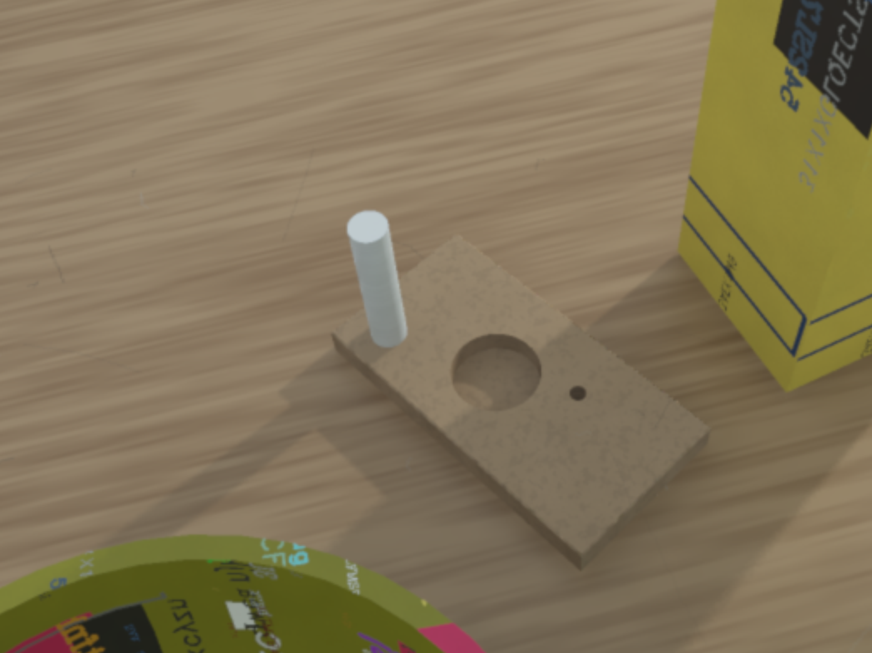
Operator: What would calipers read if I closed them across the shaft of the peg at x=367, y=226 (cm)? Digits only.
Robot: 1.0
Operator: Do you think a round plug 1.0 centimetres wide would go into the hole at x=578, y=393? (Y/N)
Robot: N
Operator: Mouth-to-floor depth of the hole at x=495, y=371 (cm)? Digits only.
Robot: 0.7
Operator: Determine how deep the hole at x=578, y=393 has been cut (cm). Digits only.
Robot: 0.7
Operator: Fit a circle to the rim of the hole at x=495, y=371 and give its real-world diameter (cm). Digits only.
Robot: 2.4
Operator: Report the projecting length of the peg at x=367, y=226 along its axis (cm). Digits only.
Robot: 4.6
